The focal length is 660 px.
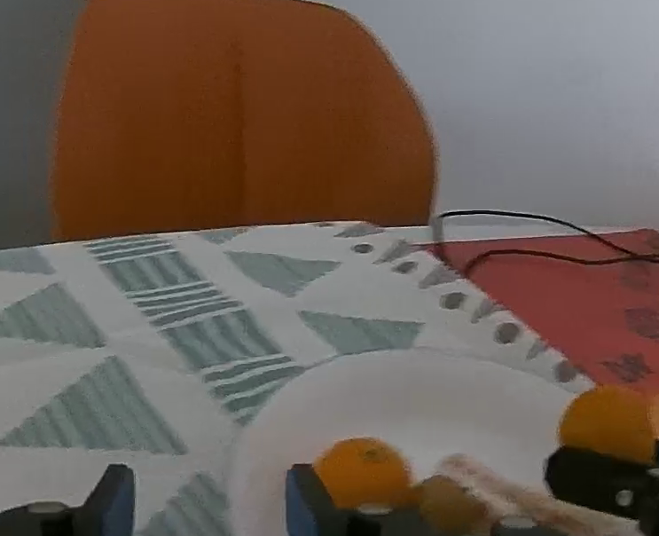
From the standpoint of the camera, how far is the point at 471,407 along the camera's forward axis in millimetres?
301

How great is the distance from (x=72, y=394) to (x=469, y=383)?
18.5 centimetres

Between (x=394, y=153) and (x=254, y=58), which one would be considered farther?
(x=394, y=153)

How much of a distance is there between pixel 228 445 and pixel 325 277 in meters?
0.182

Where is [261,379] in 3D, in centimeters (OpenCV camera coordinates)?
(-3.4, 5.5, 32.4)

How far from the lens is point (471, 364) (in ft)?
1.026

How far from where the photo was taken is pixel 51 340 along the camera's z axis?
1.024 feet

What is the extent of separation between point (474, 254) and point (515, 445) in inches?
11.04

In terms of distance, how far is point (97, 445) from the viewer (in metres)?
0.254

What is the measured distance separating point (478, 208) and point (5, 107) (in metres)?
1.095

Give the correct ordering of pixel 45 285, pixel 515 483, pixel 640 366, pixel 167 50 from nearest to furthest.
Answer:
pixel 515 483, pixel 45 285, pixel 640 366, pixel 167 50

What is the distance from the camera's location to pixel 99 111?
0.585 meters

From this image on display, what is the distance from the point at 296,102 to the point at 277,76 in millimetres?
39

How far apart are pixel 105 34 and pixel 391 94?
14.02 inches

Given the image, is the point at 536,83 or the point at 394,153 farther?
the point at 536,83

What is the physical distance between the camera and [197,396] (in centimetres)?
30.0

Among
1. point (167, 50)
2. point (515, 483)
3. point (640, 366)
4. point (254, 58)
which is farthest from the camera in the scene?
point (254, 58)

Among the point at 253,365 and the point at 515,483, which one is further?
the point at 253,365

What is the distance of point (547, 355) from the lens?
1.256 ft

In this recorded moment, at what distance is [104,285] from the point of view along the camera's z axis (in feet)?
1.224

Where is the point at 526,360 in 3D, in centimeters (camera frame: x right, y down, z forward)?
(12.0, 5.3, 38.4)

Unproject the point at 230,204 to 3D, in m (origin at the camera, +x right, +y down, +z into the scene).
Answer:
(-0.111, -0.072, 0.740)

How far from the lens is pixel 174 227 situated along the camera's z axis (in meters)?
0.667
